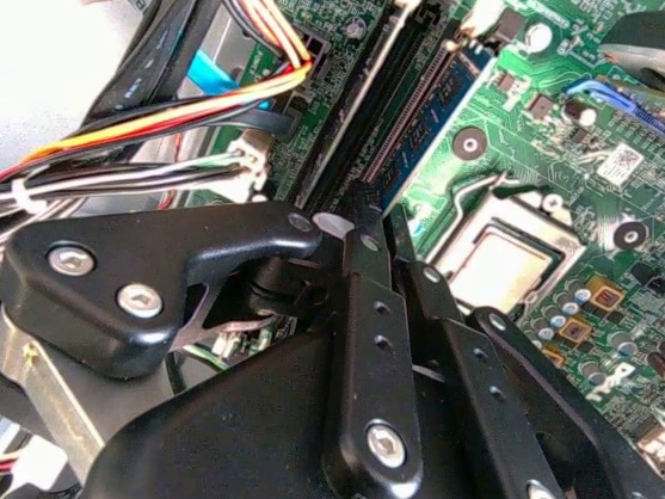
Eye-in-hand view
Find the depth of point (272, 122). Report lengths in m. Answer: 0.132 m
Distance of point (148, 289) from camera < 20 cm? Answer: yes
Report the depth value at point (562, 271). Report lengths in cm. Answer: 18.4 cm
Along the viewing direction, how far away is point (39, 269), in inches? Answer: 2.7 in
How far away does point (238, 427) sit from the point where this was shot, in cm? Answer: 6.6 cm
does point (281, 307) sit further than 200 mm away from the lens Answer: no
